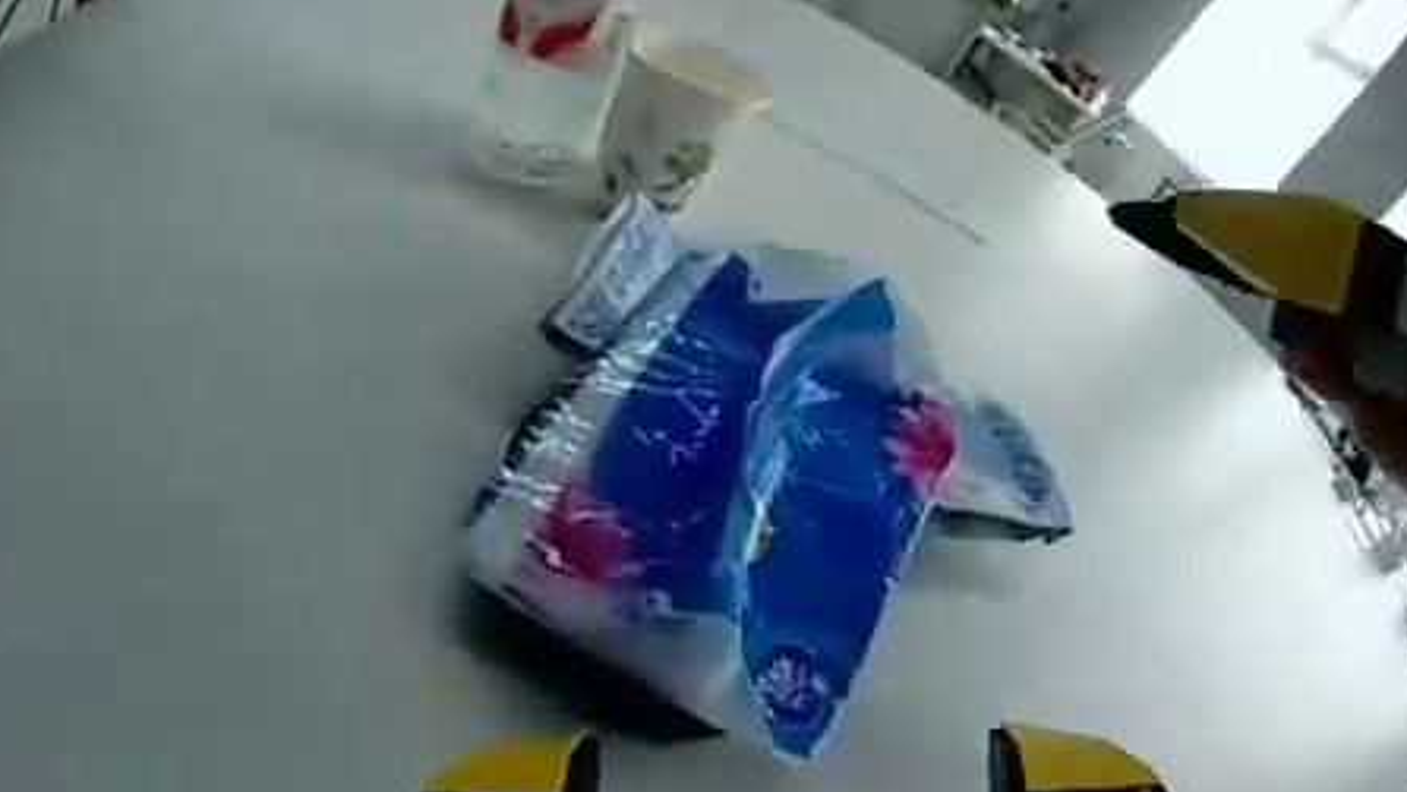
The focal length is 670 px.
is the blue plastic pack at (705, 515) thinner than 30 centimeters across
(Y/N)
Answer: Y
